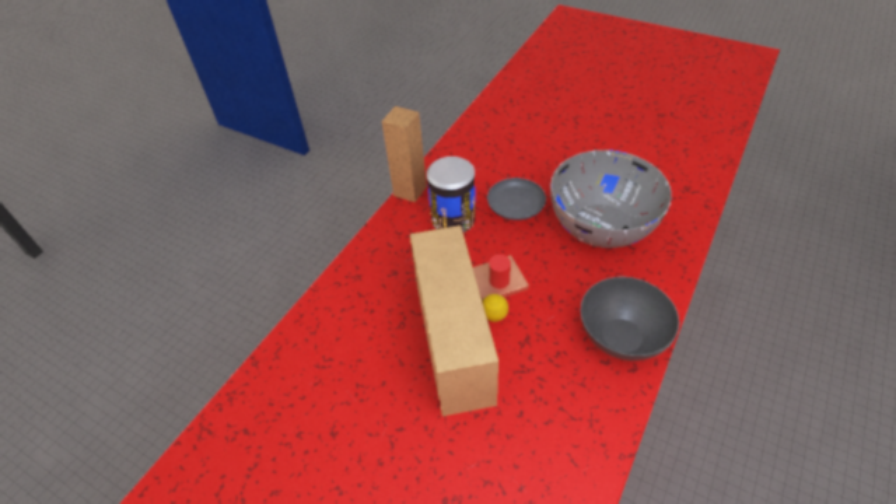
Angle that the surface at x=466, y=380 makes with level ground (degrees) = 90 degrees
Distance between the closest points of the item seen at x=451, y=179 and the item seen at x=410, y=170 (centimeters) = 4.4 centimeters
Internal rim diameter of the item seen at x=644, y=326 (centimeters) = 12.4 centimeters
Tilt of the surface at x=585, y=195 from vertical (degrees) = 43 degrees
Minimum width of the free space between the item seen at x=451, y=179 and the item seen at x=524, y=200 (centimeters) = 2.6 centimeters
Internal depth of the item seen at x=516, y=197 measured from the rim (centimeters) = 1.3 centimeters
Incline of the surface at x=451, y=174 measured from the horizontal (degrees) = 0 degrees
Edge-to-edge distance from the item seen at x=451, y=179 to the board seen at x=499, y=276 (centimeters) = 7.8 centimeters
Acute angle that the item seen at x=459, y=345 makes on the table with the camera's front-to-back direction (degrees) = 7 degrees
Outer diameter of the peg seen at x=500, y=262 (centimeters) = 3.2 centimeters
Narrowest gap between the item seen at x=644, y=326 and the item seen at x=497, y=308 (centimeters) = 10.1 centimeters
